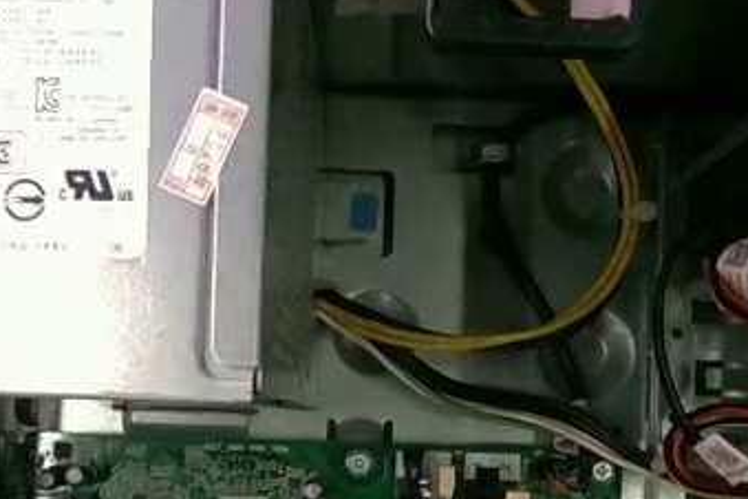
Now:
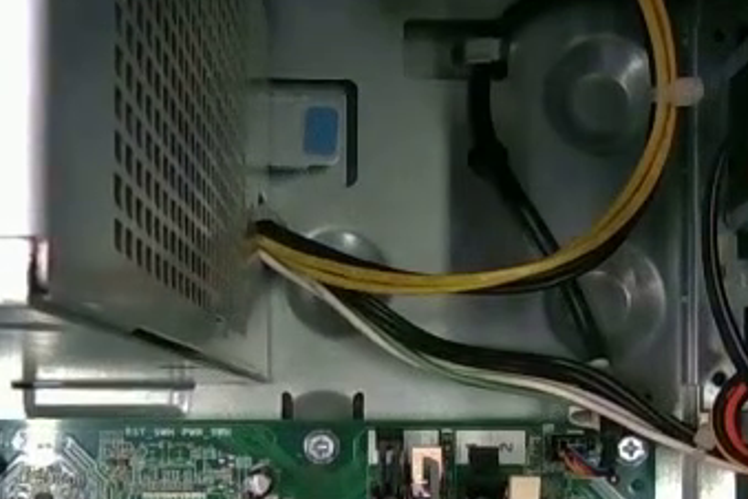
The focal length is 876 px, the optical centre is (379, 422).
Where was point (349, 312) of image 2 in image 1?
[385, 359]
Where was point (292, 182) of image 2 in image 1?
[340, 250]
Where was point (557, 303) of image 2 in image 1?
[547, 353]
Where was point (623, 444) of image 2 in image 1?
[596, 467]
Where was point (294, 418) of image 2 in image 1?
[338, 439]
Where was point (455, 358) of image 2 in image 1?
[466, 396]
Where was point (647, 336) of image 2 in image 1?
[620, 379]
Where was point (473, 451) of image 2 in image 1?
[478, 470]
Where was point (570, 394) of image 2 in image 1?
[555, 427]
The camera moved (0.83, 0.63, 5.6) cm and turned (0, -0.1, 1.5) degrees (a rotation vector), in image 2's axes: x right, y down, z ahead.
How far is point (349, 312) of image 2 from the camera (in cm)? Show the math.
Match in image 1: (385, 359)
Lens distortion: small
With the camera's turn undone = (385, 359) rotated by (0, 0.1, -1.5) degrees = (385, 359)
Disparity in y = 359 - 312 = 47 px
Pixels from centre = 359 - 422 = -63 px
Depth = (focal length * move down - pixels from centre * move ahead) / disparity = (876 * 0.63 - (-63) * 5.6) / 47 = (551.88 - (-352.8)) / 47 = 904.68 / 47 = 19.2 cm
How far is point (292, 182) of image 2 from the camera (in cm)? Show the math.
Match in image 1: (340, 250)
Lens distortion: small
With the camera's turn undone = (340, 250) rotated by (0, 0.1, -1.5) degrees = (337, 251)
Disparity in y = 251 - 182 = 69 px
Pixels from centre = 251 - 422 = -171 px
Depth = (focal length * move down - pixels from centre * move ahead) / disparity = (876 * 0.63 - (-171) * 5.6) / 69 = (551.88 - (-957.6)) / 69 = 1509.48 / 69 = 21.9 cm
